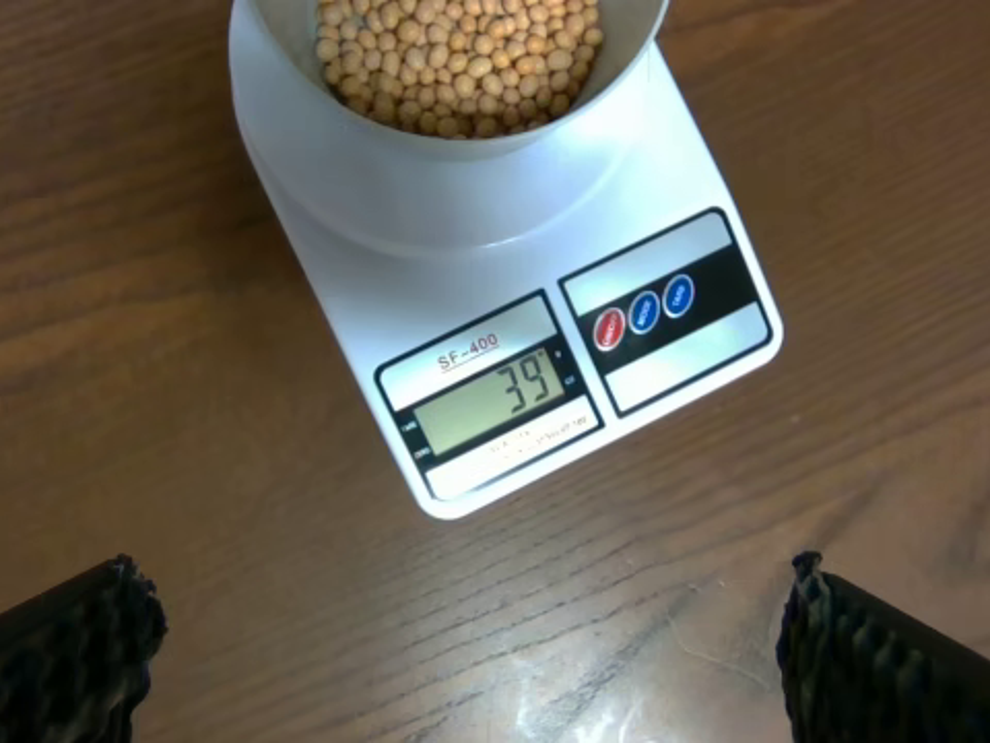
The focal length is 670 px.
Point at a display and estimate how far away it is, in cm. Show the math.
Location: (518, 389)
Edges: (425, 431), (553, 370)
Apparent size = √((553 - 425)² + (431 - 370)²) = 142 px
Real size ≈ 5.1 cm
Depth = focal length · real size / apparent size = 670 · 5.1 / 142 = 24.1 cm
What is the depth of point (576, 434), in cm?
24.4
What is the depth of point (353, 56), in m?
0.210
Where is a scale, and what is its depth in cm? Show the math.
Location: (537, 277)
Edges: (308, 277), (683, 105)
Apparent size = √((683 - 308)² + (277 - 105)²) = 413 px
Real size ≈ 15.0 cm
Depth = focal length · real size / apparent size = 670 · 15.0 / 413 = 24.3 cm
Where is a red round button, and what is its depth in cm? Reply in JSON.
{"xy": [609, 327], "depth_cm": 24.4}
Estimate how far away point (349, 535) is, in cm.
25.2
